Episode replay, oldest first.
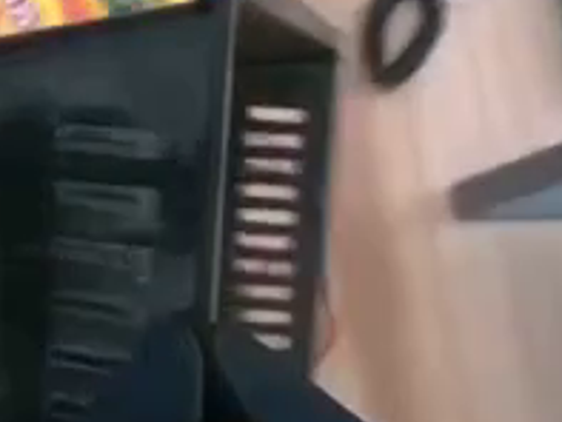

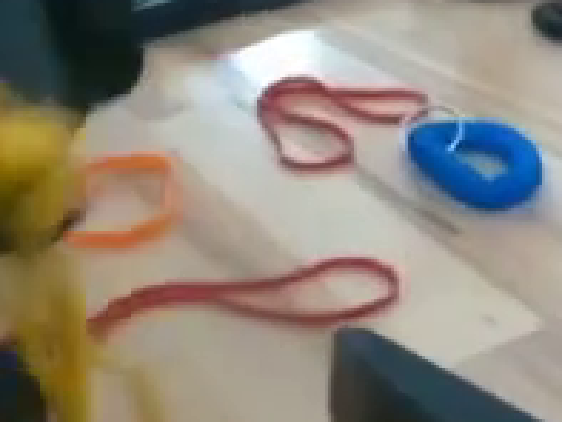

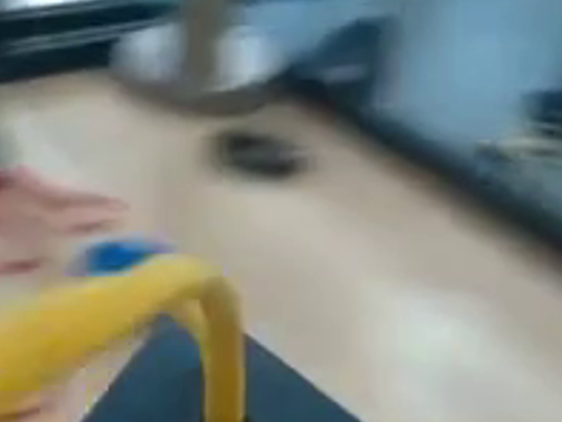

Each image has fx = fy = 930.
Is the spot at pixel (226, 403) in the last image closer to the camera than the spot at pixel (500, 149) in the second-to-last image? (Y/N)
Y
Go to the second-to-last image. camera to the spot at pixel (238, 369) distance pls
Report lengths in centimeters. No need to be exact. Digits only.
27
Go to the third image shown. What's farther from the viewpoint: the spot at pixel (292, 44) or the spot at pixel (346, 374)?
spot at pixel (292, 44)
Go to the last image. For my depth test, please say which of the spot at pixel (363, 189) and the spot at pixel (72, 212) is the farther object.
spot at pixel (363, 189)
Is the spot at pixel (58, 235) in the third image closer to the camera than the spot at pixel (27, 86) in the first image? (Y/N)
N
